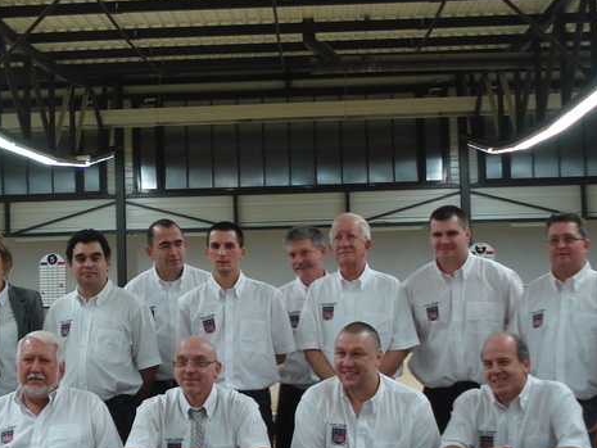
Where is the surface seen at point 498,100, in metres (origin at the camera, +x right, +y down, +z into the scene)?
(3.54, -2.21, 14.83)

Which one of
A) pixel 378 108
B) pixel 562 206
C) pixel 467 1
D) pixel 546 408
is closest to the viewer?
pixel 546 408

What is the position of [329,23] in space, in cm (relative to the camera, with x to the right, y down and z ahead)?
(46, -307, 1236)

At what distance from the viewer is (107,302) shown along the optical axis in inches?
187

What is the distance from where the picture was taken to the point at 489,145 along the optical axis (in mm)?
13781

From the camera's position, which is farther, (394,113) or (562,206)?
(562,206)

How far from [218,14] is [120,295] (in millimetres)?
8008

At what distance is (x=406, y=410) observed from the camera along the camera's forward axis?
3.94 meters

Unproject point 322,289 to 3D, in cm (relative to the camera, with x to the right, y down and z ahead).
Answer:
(14, 39, 493)

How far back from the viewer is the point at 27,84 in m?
14.1

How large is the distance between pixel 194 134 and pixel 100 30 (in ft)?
19.5

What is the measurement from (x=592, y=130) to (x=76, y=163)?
1135cm

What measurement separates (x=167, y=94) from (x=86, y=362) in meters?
13.4

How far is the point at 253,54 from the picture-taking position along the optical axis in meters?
15.0

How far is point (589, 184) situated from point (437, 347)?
14.8 m

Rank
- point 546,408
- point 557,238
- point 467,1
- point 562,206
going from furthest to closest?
point 562,206 > point 467,1 > point 557,238 > point 546,408

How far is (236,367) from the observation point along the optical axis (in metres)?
4.75

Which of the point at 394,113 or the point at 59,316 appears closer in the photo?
the point at 59,316

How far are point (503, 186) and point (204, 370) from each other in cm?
1525

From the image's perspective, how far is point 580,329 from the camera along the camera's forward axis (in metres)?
4.65

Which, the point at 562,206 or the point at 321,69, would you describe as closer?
the point at 321,69

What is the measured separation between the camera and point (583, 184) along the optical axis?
724 inches

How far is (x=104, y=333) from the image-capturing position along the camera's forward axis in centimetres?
468
